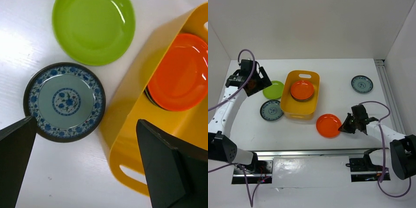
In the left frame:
For alignment with the lime-green shallow plate located at (93, 23), what lateral step should the arm take? Tell me briefly.
0.006 m right.
how far is the yellow-orange rectangular plastic bin located at (128, 114) off the gripper centerline, left or right? Reply in plain English.
Roughly 0.055 m right for the yellow-orange rectangular plastic bin located at (128, 114).
Estimate how much forward motion is left before the fingertips come level with the lime-green shallow plate located at (93, 23). Tell me briefly.
The lime-green shallow plate located at (93, 23): 0.238 m.
If the gripper moves 0.12 m in the direction it points, is it still short of the yellow-orange rectangular plastic bin located at (128, 114), or not?
no
